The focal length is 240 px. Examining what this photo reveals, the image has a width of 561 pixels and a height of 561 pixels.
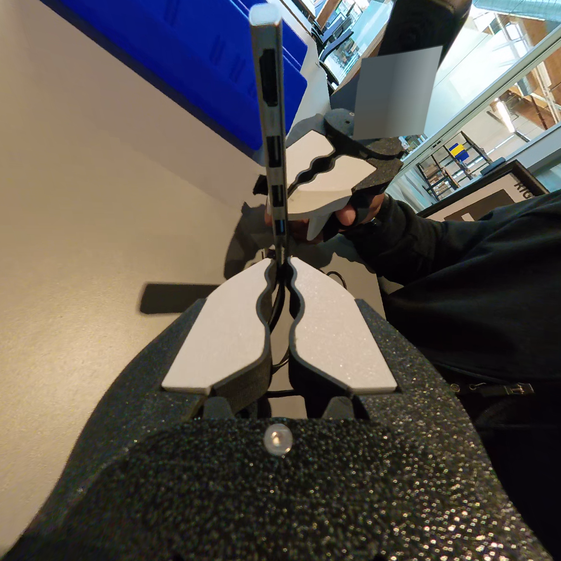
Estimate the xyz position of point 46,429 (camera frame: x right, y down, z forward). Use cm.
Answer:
(-9.8, 6.2, 9.8)

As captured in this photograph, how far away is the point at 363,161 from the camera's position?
182 millimetres

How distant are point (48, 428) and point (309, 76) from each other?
119.6cm

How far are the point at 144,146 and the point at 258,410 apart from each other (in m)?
0.23

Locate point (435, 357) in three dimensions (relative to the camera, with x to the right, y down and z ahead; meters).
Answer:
(0.182, 0.091, 0.276)

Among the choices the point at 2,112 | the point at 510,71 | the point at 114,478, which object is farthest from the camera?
the point at 510,71

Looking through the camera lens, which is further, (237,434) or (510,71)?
(510,71)

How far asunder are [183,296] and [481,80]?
4.33 meters

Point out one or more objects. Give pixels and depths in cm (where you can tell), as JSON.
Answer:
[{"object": "grey hub", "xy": [271, 121], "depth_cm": 8.4}, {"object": "black cable", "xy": [277, 306]}]

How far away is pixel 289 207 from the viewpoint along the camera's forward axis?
14.8 cm

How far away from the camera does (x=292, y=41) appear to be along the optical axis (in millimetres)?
366

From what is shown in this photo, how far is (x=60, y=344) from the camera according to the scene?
0.371 ft

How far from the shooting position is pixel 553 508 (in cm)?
16.4

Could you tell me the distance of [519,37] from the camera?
302.2 cm

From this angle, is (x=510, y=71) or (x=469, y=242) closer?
(x=469, y=242)

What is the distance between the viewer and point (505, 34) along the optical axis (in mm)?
2997

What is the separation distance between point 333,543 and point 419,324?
1.047 ft

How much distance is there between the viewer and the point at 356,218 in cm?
20.3
